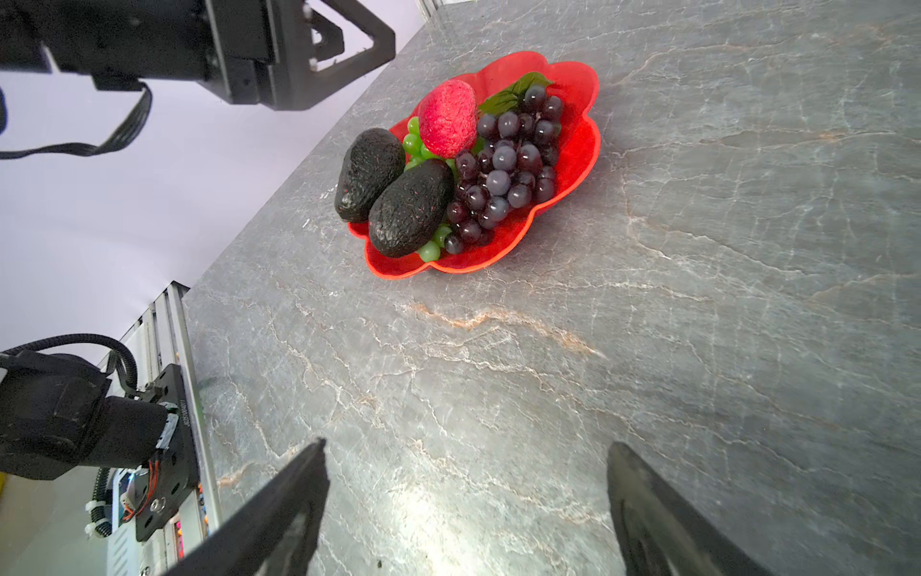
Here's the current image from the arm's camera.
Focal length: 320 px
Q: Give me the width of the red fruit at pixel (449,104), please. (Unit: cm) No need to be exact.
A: approximately 5 cm
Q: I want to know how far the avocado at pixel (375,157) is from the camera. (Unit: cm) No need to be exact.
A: approximately 30 cm
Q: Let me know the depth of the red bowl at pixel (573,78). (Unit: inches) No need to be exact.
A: approximately 11 in
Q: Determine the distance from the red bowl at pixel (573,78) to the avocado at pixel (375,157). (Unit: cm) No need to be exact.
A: approximately 19 cm
